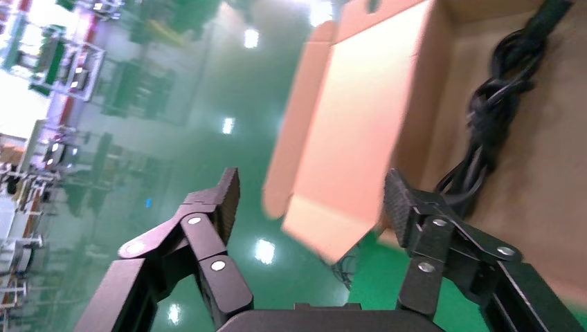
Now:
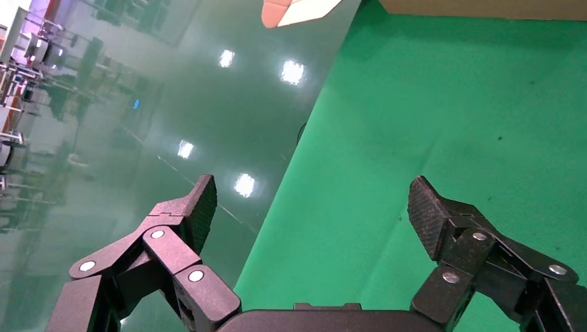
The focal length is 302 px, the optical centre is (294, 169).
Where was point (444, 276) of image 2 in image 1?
on the gripper
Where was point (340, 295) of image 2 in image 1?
out of view
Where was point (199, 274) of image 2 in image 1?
on the gripper
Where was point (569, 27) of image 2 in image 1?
out of view
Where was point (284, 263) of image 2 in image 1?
out of view
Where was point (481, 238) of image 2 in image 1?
on the gripper
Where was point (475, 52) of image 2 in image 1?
hidden
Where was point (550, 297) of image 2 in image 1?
on the gripper
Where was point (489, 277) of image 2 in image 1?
on the gripper
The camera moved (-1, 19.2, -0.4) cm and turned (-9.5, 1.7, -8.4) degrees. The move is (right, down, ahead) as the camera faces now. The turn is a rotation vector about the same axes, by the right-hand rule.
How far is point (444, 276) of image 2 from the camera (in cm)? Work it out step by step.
Same point in image 1: it moves with the camera, so can't triangulate
Depth by eye: about 8.4 cm
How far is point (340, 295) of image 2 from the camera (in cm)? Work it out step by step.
Same point in image 1: out of view, so can't triangulate
Depth by eye: about 28.5 cm
